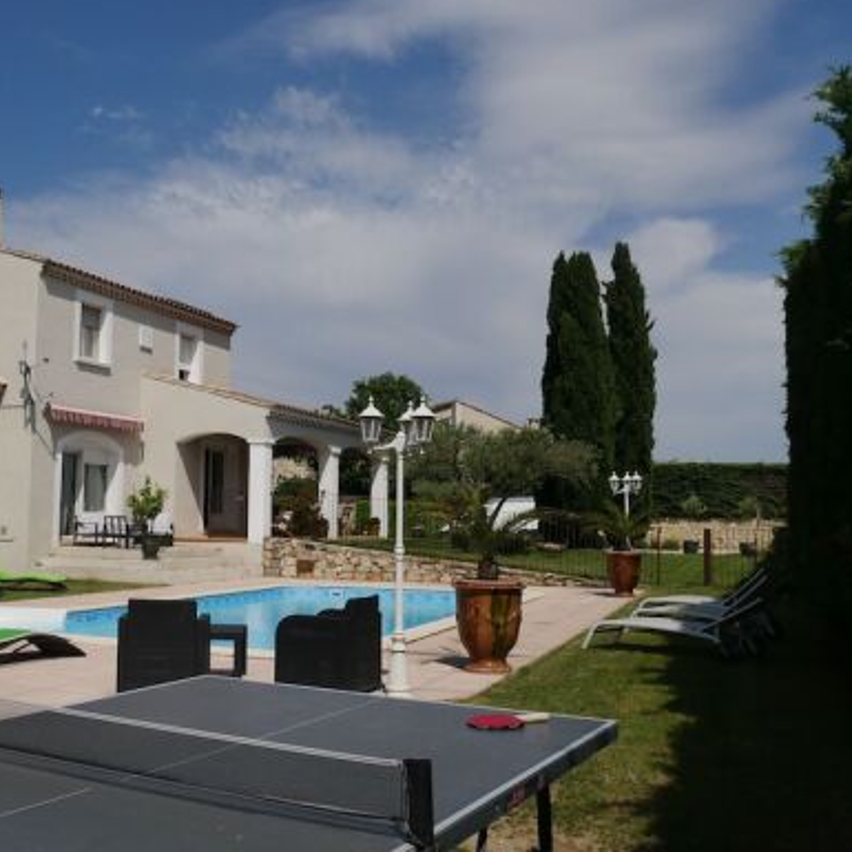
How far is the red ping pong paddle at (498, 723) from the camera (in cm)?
429.7
